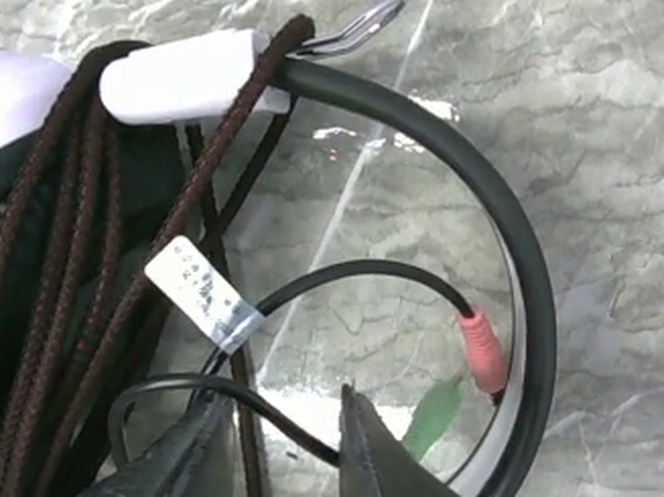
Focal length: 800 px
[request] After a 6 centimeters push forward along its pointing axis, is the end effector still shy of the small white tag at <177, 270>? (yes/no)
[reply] No.
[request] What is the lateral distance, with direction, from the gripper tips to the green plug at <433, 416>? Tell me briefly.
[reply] Roughly 3.9 centimeters to the right.
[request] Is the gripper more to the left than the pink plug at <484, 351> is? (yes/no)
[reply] Yes.
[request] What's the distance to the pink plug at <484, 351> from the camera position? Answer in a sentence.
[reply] It's 20.9 centimeters away.
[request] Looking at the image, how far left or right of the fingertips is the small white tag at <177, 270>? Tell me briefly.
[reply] Looks like 2.4 centimeters to the left.
